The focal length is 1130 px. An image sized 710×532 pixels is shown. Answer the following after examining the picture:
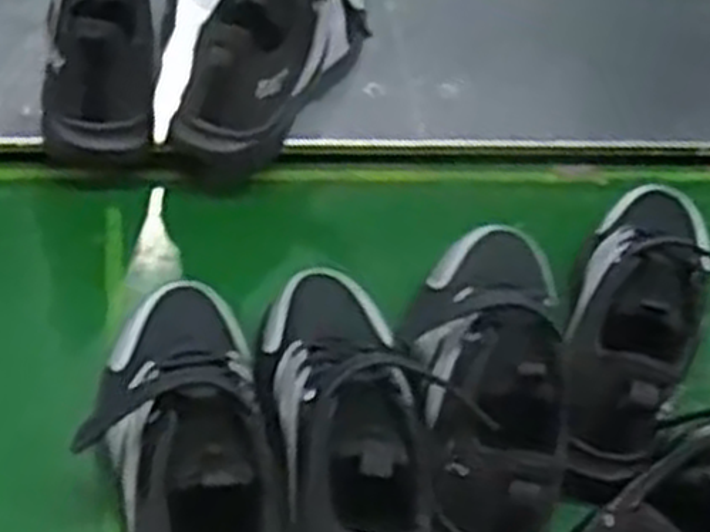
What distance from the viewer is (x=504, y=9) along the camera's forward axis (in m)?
1.013

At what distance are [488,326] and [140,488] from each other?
22.4cm

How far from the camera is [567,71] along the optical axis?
3.392 ft

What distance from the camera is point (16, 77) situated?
2.698 feet

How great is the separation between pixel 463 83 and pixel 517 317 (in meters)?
0.282

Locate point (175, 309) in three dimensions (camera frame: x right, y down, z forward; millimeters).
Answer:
(-110, 26, 685)

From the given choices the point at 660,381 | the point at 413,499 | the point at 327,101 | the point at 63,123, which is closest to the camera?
the point at 413,499

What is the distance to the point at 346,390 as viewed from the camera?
59.4cm

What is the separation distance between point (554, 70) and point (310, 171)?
300 millimetres

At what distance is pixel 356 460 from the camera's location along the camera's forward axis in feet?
1.901

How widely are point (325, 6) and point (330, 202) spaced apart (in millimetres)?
141

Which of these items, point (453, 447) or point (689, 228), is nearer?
point (453, 447)

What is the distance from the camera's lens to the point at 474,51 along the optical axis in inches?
38.10

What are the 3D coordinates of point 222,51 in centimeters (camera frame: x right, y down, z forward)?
(-8.4, -13.5, 71.6)

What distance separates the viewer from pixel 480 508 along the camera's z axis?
0.610 m

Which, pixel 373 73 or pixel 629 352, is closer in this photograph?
pixel 629 352

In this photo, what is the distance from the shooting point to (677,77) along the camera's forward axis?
44.47 inches

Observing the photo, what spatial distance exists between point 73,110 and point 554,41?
486 millimetres

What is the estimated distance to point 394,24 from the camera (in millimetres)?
929

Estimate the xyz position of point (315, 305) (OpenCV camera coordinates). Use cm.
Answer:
(-2.5, 2.4, 70.4)

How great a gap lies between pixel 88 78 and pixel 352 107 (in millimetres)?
216

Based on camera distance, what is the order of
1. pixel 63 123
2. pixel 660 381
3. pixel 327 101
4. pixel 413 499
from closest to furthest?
1. pixel 413 499
2. pixel 660 381
3. pixel 63 123
4. pixel 327 101

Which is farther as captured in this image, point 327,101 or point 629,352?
point 327,101
